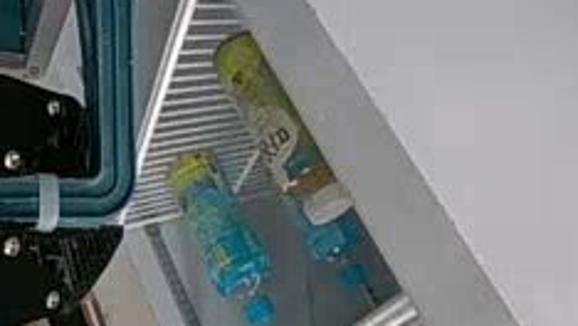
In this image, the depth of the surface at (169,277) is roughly 711 mm.
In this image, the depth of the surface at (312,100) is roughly 263 mm.
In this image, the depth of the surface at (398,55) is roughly 263 mm.
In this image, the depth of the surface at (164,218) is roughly 755 mm.
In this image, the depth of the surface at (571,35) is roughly 368 mm.
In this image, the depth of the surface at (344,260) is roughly 672 mm.
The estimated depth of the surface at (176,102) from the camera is 558 mm.
